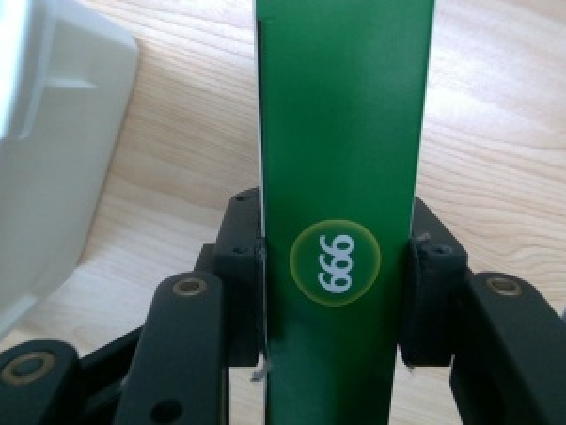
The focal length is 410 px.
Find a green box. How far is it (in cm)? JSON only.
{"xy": [343, 27], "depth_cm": 7.2}
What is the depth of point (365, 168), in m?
0.079
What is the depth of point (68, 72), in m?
0.147
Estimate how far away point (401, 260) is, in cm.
8.5
